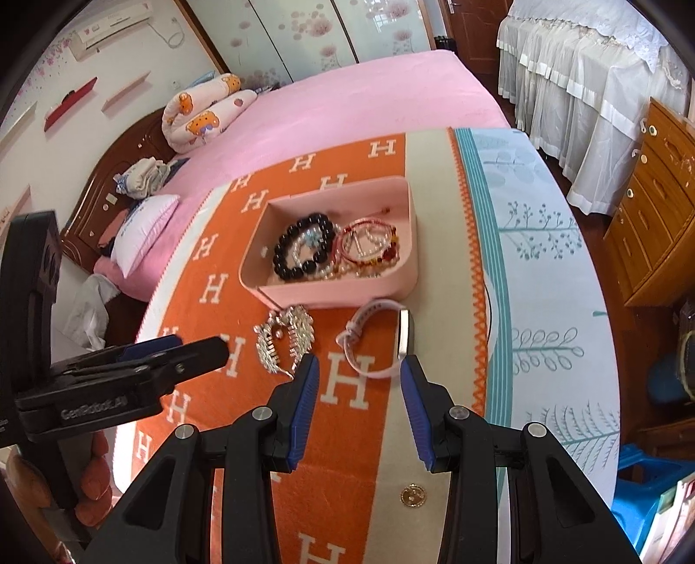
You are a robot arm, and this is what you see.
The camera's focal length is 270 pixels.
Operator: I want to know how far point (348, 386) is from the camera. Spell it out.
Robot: Two hundred nineteen millimetres.
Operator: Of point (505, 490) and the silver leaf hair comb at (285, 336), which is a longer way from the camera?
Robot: The silver leaf hair comb at (285, 336).
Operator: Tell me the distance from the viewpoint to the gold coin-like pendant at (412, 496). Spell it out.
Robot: One hundred fifty-nine millimetres.
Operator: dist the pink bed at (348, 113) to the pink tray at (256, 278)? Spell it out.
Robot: Eight hundred thirty-nine millimetres.
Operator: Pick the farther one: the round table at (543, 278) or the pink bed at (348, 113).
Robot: The pink bed.
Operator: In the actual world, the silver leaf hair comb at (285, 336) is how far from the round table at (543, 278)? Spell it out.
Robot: Two hundred sixty-two millimetres.
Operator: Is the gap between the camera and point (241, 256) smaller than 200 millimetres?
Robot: No.
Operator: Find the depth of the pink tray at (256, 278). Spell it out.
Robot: Two hundred eighty-three millimetres.
